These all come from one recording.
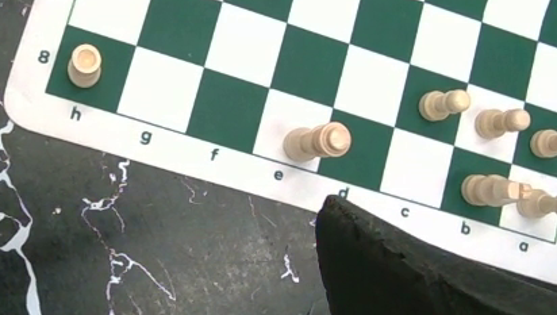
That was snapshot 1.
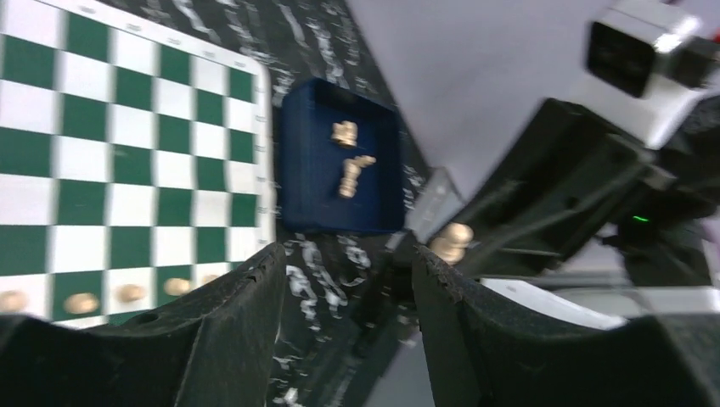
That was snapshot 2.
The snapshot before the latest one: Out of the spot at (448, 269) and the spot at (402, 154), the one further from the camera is the spot at (402, 154).
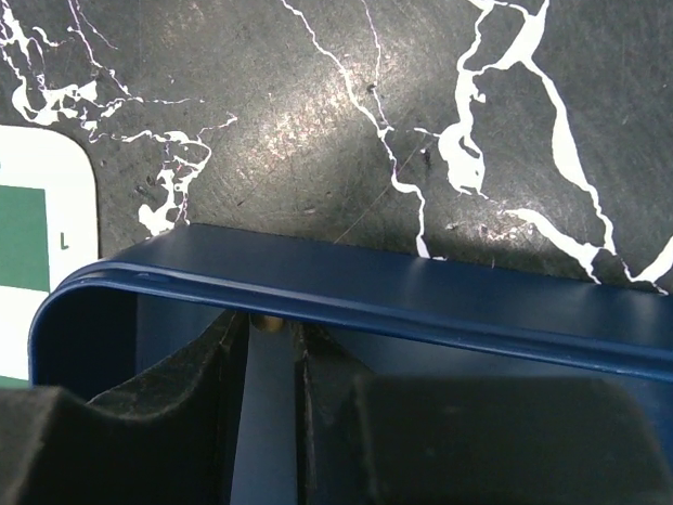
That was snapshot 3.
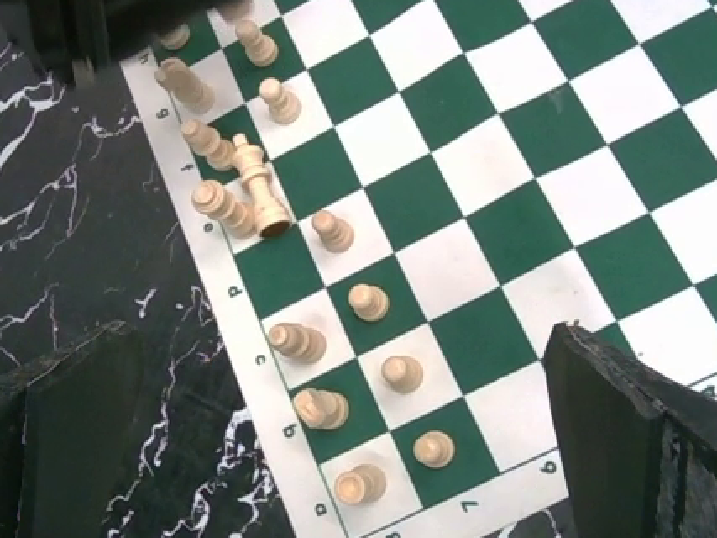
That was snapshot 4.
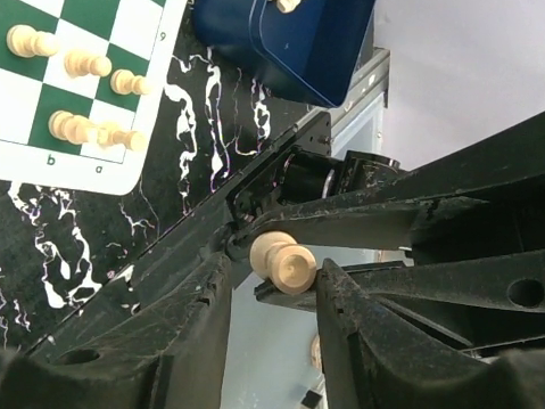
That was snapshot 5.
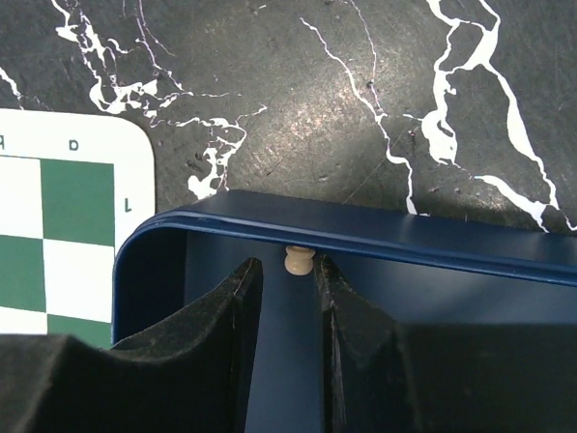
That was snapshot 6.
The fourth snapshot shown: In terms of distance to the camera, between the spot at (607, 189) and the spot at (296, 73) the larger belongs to the spot at (296, 73).
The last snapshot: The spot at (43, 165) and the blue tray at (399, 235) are 6 inches apart.
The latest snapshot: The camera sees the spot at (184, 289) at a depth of 7 inches.
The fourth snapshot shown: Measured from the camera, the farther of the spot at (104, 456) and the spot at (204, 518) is the spot at (204, 518).
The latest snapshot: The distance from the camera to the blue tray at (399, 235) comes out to 5 inches.
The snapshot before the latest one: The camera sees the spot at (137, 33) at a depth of 13 inches.
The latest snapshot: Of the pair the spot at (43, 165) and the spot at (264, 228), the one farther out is the spot at (43, 165).
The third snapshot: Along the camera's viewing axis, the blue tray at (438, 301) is 4 inches out.
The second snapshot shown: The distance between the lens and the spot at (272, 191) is 17 inches.
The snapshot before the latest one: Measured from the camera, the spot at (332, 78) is 20 inches away.
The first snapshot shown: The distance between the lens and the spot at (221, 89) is 12 inches.
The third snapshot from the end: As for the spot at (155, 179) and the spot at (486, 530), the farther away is the spot at (155, 179).
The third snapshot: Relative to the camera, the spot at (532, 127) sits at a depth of 5 inches.
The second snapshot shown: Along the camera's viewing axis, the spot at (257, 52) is 18 inches out.
